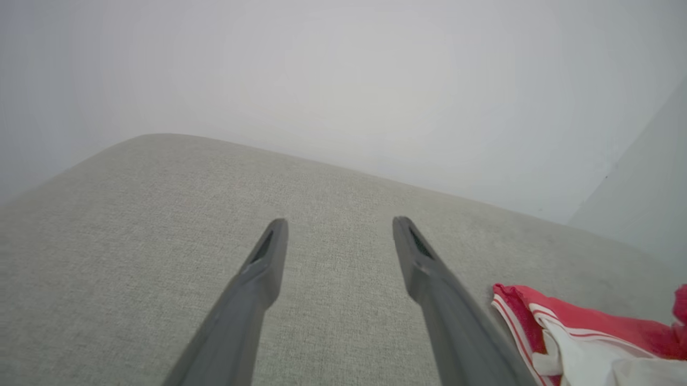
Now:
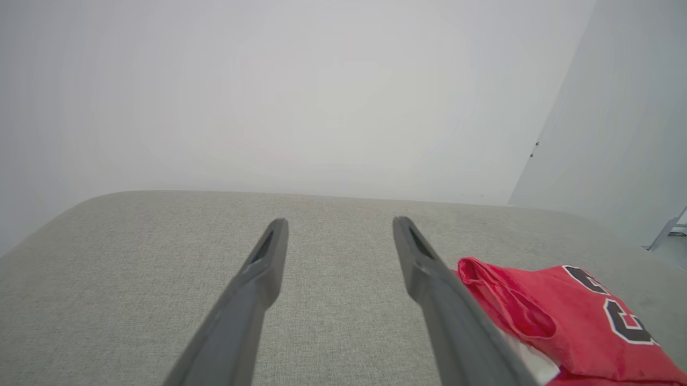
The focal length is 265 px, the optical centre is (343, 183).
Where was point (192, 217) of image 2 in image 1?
[245, 172]
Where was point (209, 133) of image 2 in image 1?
[269, 89]
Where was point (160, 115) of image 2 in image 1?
[225, 62]
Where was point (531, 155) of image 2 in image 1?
[608, 176]
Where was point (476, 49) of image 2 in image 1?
[580, 43]
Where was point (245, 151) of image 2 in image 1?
[301, 115]
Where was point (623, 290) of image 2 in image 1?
out of view
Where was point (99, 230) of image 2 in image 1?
[153, 166]
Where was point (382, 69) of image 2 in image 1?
[468, 48]
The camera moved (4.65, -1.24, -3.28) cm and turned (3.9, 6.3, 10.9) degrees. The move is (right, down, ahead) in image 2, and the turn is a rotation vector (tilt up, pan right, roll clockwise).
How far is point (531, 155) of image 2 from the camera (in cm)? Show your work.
Same point in image 1: (608, 176)
Lens distortion: too large to triangulate
Estimated depth ≈ 75.8 cm
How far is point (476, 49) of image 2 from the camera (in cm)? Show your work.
Same point in image 1: (580, 43)
Lens distortion: too large to triangulate
Estimated depth ≈ 59.3 cm
